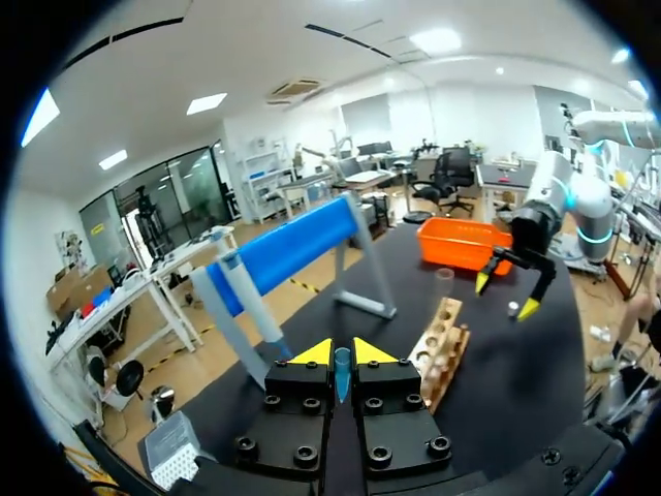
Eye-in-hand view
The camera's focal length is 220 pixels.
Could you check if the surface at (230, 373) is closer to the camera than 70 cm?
yes
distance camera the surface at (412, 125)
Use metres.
about 4.423 m
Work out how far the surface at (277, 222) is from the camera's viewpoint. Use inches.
about 161.9 in
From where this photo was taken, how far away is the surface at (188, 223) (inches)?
about 176.4 in
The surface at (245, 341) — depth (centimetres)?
about 23.8 cm
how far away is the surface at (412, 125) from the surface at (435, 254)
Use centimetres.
about 521.5 cm
